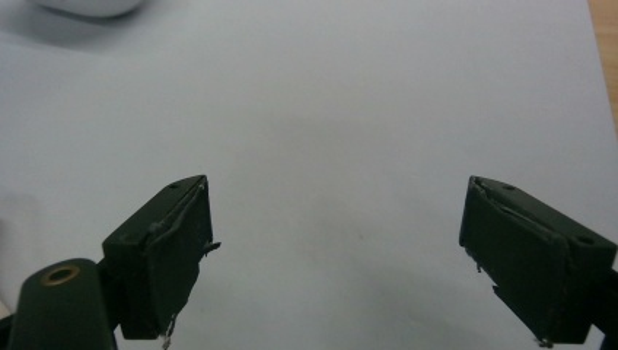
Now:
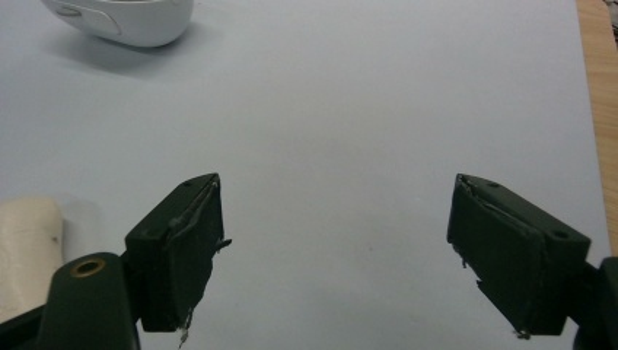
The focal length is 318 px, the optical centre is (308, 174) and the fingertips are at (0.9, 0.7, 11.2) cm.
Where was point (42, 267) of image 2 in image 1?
out of view
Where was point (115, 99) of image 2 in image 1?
[64, 77]
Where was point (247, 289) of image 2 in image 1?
[227, 289]
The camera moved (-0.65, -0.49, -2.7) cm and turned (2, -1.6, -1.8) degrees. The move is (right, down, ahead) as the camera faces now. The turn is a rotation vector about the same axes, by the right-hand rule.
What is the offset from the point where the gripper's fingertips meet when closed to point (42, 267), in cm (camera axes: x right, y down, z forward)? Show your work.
Same point in image 1: out of view, so can't triangulate
Estimated depth ≈ 14.3 cm
Right of the camera = (x − centre x) × depth ÷ focal length = (42 − 308) × 14.3 ÷ 318 = -12.0 cm
Down from the camera = (y − centre y) × depth ÷ focal length = (267 − 174) × 14.3 ÷ 318 = 4.2 cm
From the fingertips = (right, down, depth) − fingertips = (-12.0, 4.2, 14.3) − (0.9, 0.7, 11.2) = (-12.9, 3.5, 3.1) cm
Between the fingers? no
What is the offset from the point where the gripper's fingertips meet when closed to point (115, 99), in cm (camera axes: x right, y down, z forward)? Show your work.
Same point in image 1: (64, 77)
Lens distortion: small
With the camera's turn undone = (64, 77) rotated by (-2, 1.6, 1.8) degrees = (83, 84)
Disparity in x = 83 − 115 = -32 px
Pixels from centre = 83 − 308 = -225 px
Depth = (focal length × move right − pixels from centre × move ahead) ÷ disparity = (318 × (-0.65) − (-225) × (-2.7)) ÷ (-32) = (-206.7 − 607.5) ÷ (-32) = -814.2 ÷ (-32) = 25.4 cm
Right of the camera = (x − centre x) × depth ÷ focal length = (115 − 308) × 25.4 ÷ 318 = -15.4 cm
Down from the camera = (y − centre y) × depth ÷ focal length = (99 − 174) × 25.4 ÷ 318 = -6.0 cm
From the fingertips = (right, down, depth) − fingertips = (-15.4, -6.0, 25.4) − (0.9, 0.7, 11.2) = (-16.3, -6.7, 14.2) cm
Between the fingers? no
